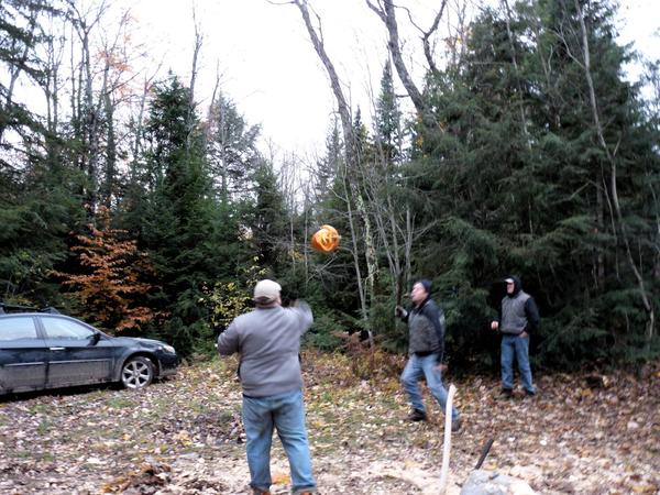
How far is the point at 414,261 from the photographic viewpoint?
12664 millimetres

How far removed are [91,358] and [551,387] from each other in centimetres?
814

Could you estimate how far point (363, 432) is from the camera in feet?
24.9

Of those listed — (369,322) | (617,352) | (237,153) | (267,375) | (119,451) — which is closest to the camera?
(267,375)

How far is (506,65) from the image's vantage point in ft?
35.1

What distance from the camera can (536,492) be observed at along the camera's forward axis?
5109 millimetres

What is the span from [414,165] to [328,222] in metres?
8.85

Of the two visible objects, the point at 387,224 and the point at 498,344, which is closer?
the point at 498,344

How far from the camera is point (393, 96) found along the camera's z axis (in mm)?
14211

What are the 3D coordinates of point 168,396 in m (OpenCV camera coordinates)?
(-2.99, 2.77, 10.88)

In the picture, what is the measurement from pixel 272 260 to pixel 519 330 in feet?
48.7

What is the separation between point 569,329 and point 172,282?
1384 centimetres

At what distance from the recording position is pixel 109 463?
6582 millimetres

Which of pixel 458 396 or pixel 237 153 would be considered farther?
pixel 237 153

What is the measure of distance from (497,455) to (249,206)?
17.1 m

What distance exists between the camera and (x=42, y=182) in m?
16.7

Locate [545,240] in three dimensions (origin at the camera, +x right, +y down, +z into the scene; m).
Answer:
(3.36, -0.11, 9.17)

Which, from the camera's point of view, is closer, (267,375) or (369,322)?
(267,375)

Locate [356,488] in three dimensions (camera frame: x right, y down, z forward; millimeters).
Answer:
(251, 2248, 5461)

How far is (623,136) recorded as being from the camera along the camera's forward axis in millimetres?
9742

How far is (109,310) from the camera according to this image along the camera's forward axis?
18484 mm

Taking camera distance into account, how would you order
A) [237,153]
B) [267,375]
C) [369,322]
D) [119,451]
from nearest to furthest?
[267,375]
[119,451]
[369,322]
[237,153]

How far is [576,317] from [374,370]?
3.94 meters
